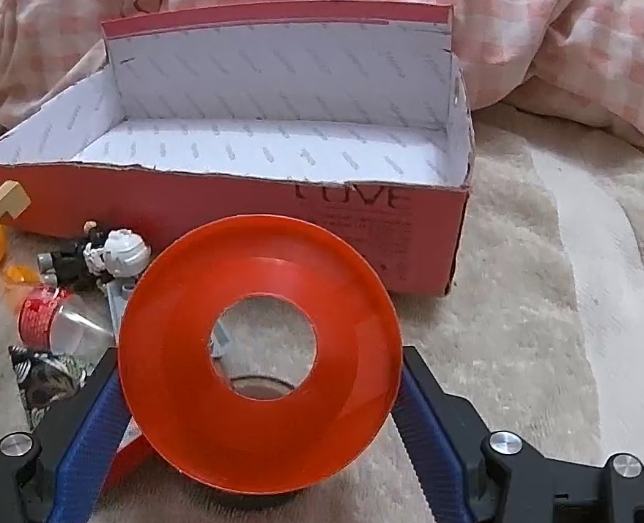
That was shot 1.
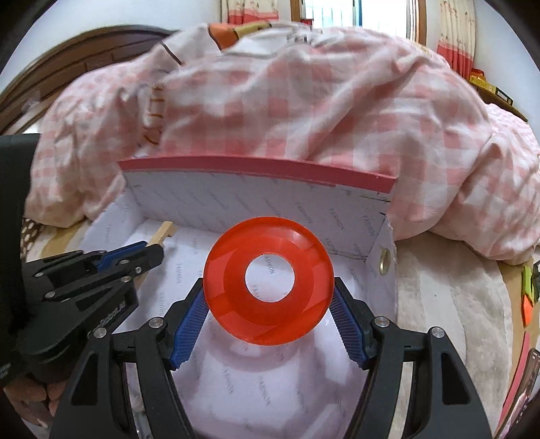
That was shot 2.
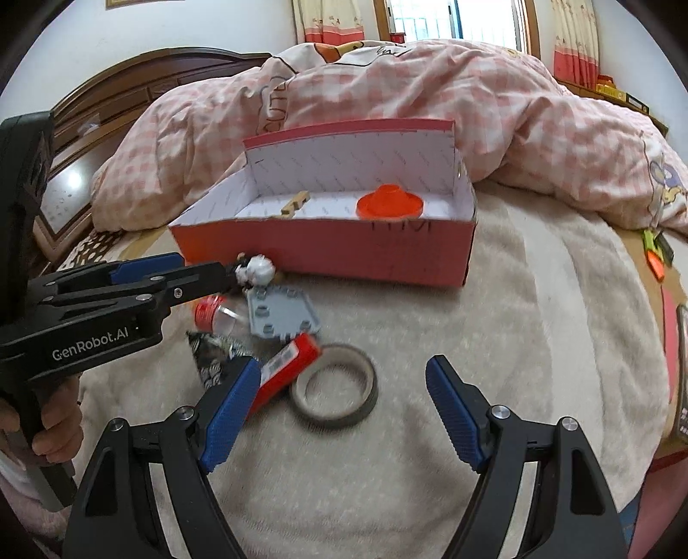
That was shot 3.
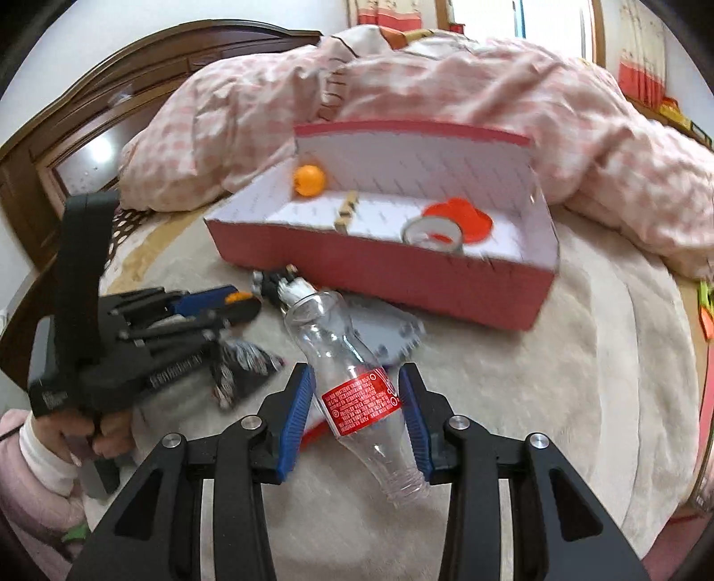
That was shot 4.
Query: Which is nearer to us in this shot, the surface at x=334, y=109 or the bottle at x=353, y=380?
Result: the bottle at x=353, y=380
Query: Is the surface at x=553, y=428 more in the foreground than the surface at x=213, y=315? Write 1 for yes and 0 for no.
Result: 1
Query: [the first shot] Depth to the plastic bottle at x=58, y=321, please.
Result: roughly 16.4 cm
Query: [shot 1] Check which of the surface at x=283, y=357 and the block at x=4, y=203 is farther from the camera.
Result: the surface at x=283, y=357
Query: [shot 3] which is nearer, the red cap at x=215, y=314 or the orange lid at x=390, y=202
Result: the red cap
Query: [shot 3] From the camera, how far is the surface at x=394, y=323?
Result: roughly 17.5 cm
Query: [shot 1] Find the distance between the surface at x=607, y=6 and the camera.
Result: roughly 23.7 cm
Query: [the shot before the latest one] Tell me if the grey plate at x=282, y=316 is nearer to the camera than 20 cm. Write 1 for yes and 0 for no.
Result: 1
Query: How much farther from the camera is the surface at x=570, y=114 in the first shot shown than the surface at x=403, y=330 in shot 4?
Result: 13.6 cm
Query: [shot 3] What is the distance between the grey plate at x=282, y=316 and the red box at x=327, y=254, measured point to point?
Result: roughly 5.4 cm
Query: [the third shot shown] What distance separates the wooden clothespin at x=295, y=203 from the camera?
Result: roughly 29.3 cm
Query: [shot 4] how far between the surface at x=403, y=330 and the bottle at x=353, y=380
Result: roughly 8.0 cm
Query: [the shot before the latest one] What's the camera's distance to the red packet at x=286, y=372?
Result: roughly 13.4 cm
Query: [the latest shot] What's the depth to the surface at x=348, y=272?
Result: roughly 18.4 cm
